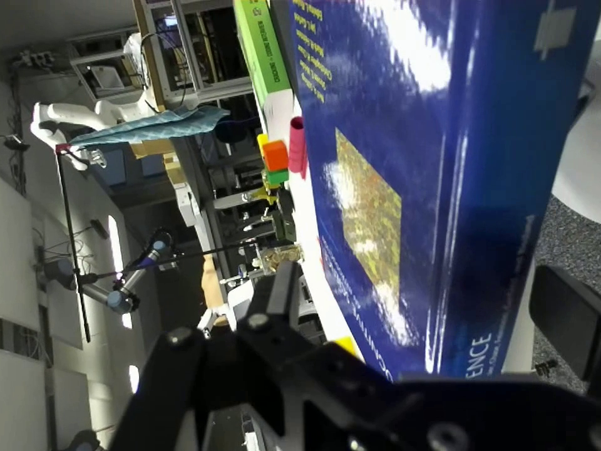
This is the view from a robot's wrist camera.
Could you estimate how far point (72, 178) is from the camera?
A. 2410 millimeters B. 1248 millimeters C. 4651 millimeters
C.

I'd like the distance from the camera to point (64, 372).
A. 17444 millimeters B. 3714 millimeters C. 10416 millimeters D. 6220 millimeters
B.

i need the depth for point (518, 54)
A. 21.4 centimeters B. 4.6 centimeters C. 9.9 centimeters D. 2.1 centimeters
C.

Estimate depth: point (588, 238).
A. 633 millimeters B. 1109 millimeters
B.

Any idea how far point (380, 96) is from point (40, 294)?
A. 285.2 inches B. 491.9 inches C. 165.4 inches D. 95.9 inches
C.

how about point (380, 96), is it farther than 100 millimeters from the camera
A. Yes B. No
A.

